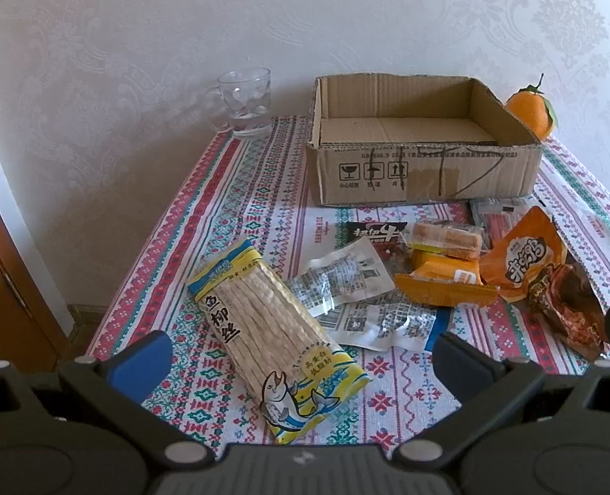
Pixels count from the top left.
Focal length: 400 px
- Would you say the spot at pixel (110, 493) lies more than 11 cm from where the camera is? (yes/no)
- No
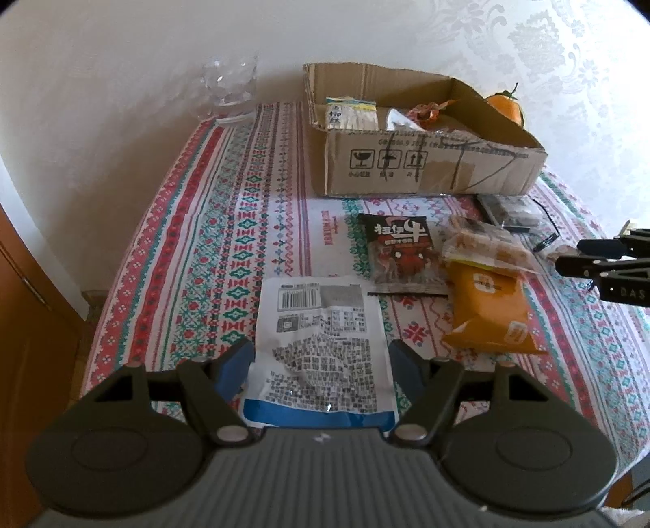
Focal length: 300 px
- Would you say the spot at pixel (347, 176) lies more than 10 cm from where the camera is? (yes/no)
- Yes
